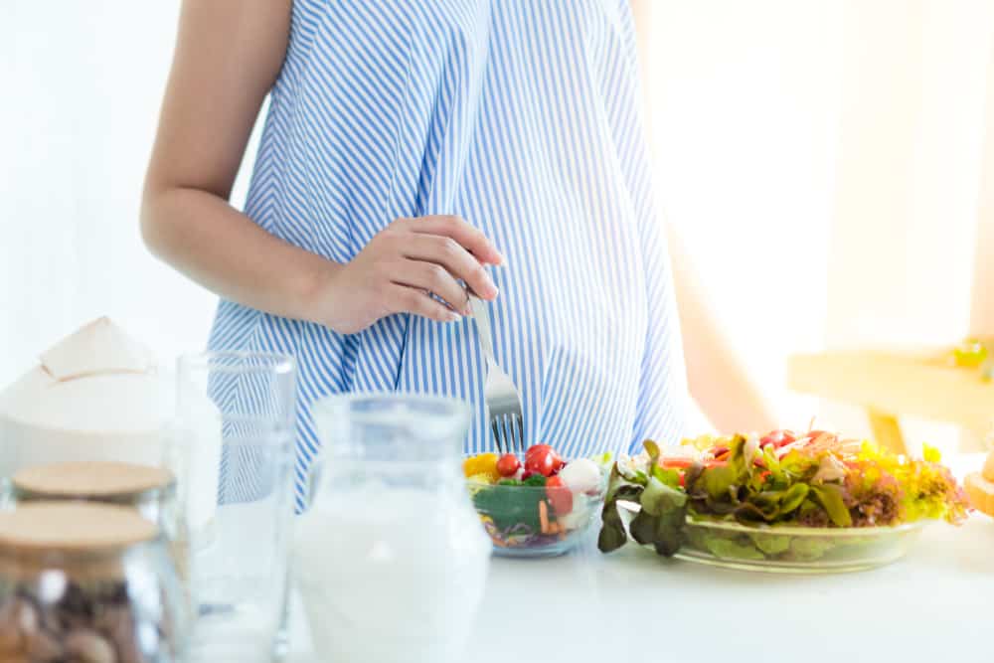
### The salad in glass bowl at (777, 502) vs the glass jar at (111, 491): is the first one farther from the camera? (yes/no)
yes

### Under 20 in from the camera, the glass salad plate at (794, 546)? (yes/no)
no

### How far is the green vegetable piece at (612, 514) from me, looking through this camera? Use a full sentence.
The picture puts the green vegetable piece at (612, 514) at a depth of 46.6 in.

